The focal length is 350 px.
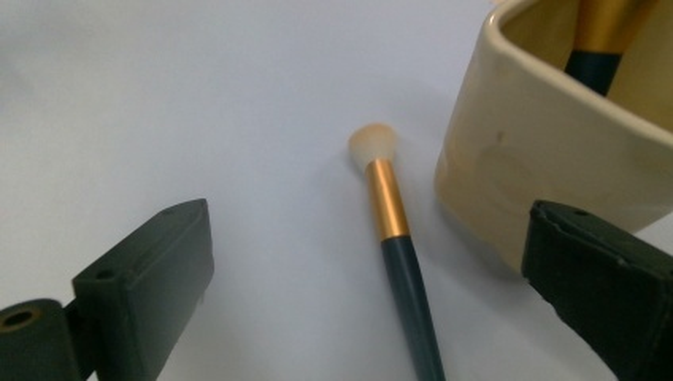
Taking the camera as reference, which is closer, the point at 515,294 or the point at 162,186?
the point at 515,294

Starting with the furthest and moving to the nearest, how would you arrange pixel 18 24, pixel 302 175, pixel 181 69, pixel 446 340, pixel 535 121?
pixel 18 24, pixel 181 69, pixel 302 175, pixel 446 340, pixel 535 121

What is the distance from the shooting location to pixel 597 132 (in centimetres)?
9.8

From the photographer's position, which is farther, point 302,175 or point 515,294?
point 302,175

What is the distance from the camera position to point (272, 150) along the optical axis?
232mm

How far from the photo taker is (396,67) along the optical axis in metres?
0.265

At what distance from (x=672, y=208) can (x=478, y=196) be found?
0.066 metres

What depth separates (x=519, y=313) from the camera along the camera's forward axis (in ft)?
0.556

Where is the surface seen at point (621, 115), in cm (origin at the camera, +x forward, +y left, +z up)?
(9.2, -7.7, 2.0)

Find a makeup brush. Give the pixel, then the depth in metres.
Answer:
(396, 238), 0.177 metres

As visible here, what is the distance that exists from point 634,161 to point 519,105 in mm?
35

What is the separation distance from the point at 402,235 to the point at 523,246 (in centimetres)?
5.5

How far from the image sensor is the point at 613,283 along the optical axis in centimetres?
6.6

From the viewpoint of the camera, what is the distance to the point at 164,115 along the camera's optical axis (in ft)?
0.835

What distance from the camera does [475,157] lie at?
145 millimetres

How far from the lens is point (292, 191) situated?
21.4 cm

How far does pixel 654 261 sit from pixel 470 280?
12.2 centimetres

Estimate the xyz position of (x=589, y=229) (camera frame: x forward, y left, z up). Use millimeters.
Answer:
(74, -55, -8)
